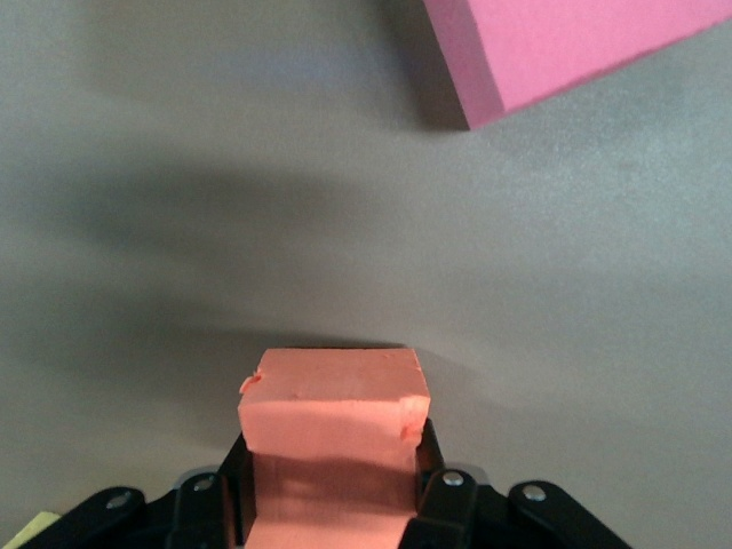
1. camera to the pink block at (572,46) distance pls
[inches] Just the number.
4.4
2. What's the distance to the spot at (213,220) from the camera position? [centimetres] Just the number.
19.1
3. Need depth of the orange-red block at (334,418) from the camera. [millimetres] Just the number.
133
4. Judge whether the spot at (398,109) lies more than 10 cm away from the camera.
Yes.
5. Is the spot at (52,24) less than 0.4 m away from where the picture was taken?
Yes.
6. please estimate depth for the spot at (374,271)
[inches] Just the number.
7.5
